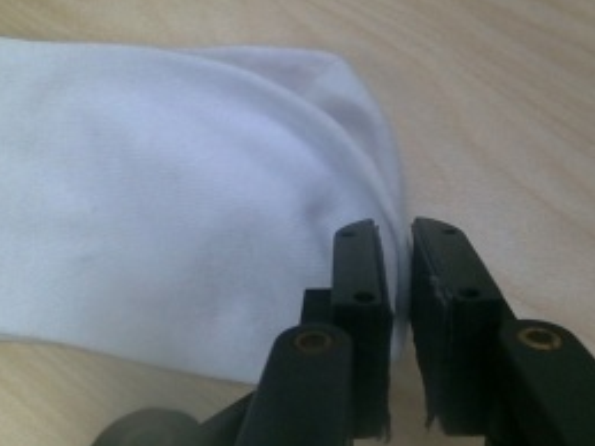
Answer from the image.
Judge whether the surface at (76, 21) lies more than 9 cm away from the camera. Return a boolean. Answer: True
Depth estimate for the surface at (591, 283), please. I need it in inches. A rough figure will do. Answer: Approximately 5 in
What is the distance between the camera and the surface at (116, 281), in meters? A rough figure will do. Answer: Approximately 0.13 m
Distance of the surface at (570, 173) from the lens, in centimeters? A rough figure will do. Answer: Approximately 13 cm
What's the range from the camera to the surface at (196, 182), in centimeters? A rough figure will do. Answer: Approximately 13 cm
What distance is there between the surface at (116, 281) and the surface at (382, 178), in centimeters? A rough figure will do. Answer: Approximately 7 cm
